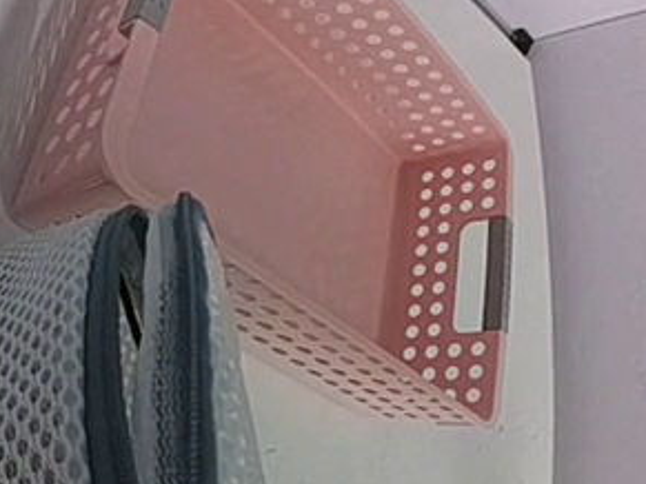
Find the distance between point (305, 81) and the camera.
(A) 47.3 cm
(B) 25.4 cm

A

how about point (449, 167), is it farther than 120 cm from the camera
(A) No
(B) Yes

A

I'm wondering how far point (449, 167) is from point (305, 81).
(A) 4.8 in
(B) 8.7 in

A

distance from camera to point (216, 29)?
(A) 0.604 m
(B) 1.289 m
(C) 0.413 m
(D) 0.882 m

C

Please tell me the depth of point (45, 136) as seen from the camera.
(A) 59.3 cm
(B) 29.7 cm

B

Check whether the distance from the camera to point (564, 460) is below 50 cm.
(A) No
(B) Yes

A

